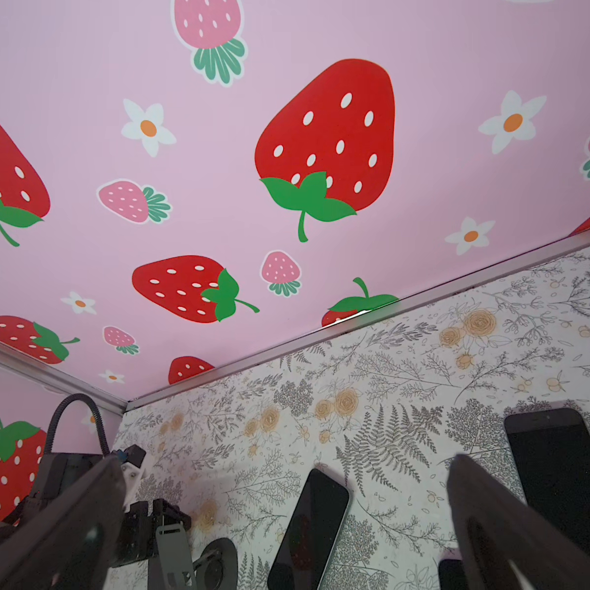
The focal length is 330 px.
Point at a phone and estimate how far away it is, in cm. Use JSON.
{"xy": [306, 547], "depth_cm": 42.6}
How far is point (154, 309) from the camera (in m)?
0.64
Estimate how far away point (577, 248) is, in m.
0.44
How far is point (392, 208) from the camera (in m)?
0.45
